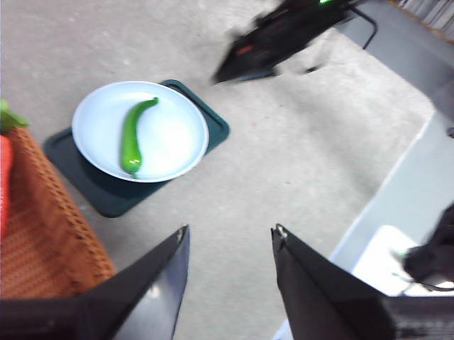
Q: From the tips of the fingers, how far is it to the plate located at (174, 141)? I need it in meters. Just the number.
A: 0.425
